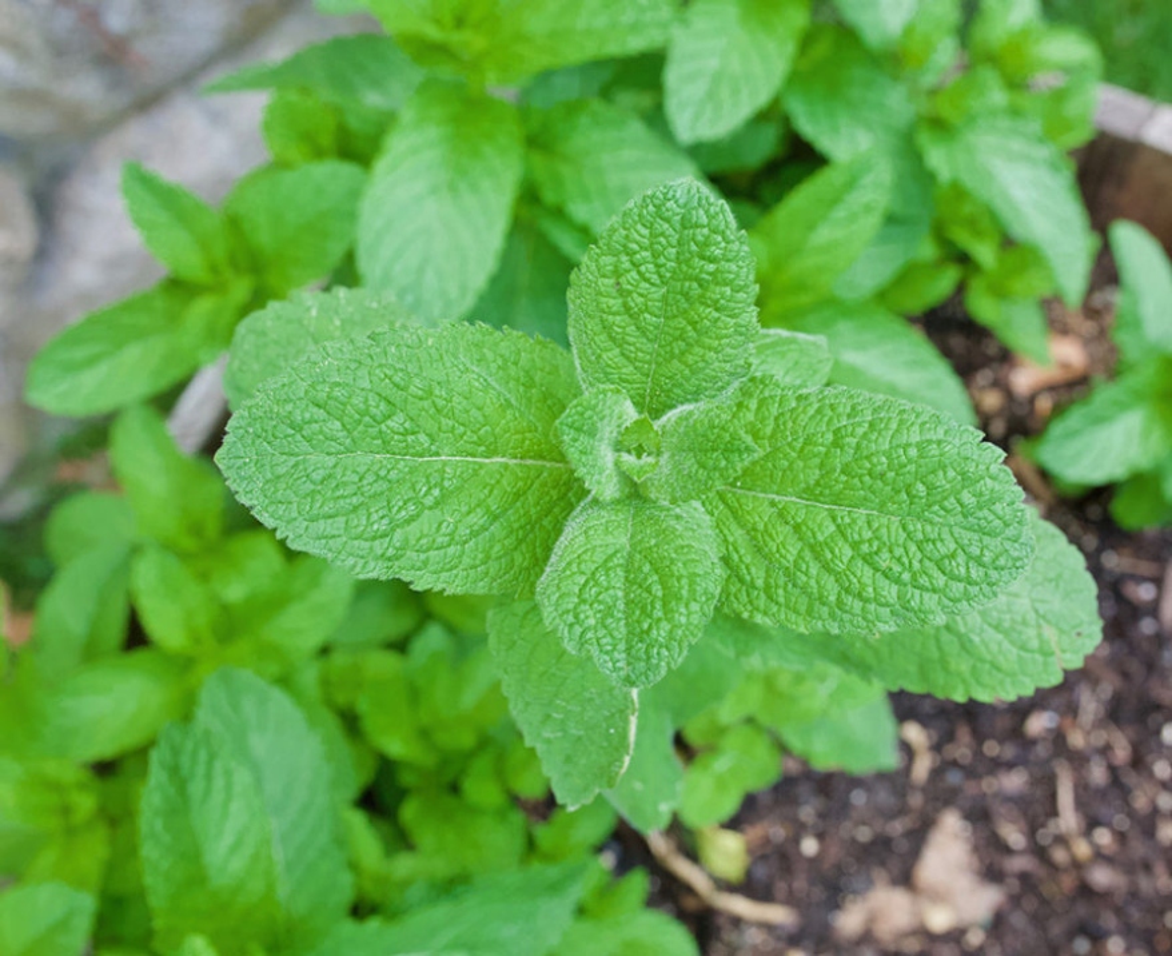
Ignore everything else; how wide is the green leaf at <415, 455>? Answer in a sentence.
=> The estimated width of the green leaf at <415, 455> is 30 millimeters.
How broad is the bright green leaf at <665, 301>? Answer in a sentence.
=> The physical width of the bright green leaf at <665, 301> comes out to 22 millimeters.
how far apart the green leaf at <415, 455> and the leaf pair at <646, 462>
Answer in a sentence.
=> Going straight from the green leaf at <415, 455> to the leaf pair at <646, 462> covers 28 millimeters.
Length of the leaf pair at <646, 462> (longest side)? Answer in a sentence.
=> The overall length of the leaf pair at <646, 462> works out to 93 millimeters.
